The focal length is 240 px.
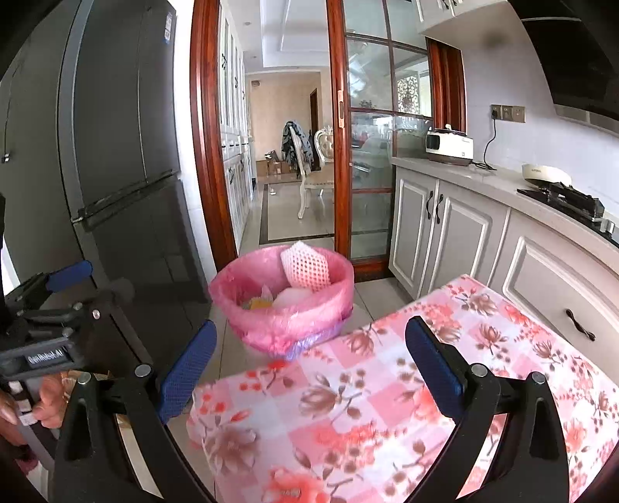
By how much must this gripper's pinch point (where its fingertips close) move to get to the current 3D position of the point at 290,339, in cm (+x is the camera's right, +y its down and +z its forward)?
(-3.2, 8.5, 20.2)

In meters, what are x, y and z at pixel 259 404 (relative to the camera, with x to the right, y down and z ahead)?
(-0.070, 0.199, 0.268)

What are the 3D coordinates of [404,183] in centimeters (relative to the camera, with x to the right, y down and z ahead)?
(47.4, -37.2, 112.9)

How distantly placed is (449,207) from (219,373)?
1209mm

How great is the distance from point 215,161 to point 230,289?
3.160ft

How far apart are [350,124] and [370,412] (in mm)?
1319

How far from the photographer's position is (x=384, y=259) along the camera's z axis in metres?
1.59

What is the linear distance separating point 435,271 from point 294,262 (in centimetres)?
78.2

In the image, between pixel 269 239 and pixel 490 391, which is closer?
pixel 490 391

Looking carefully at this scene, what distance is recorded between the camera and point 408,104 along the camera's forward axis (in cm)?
118.6

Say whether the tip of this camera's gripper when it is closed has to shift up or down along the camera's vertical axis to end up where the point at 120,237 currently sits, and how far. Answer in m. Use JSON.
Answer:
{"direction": "up", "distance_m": 0.087}

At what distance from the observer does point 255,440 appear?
219 millimetres

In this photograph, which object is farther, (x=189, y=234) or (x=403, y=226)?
(x=403, y=226)

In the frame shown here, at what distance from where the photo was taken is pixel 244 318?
0.33m

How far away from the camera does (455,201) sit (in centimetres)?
76.9

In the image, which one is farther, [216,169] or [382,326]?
[216,169]

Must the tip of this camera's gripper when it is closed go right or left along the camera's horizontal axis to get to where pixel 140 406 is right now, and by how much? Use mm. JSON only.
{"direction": "left", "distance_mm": 54}

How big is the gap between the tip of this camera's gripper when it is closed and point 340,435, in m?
0.21

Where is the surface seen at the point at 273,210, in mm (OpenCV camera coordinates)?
(-506, -594, 3085)

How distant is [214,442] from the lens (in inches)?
8.31

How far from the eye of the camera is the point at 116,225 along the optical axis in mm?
502

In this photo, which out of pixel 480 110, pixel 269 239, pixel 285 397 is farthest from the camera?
pixel 269 239

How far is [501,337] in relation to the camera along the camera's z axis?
0.32m

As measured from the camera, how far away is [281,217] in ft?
9.26

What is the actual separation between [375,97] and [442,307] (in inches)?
49.88

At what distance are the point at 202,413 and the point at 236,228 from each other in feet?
5.84

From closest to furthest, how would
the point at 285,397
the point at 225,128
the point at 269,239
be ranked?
the point at 285,397, the point at 225,128, the point at 269,239
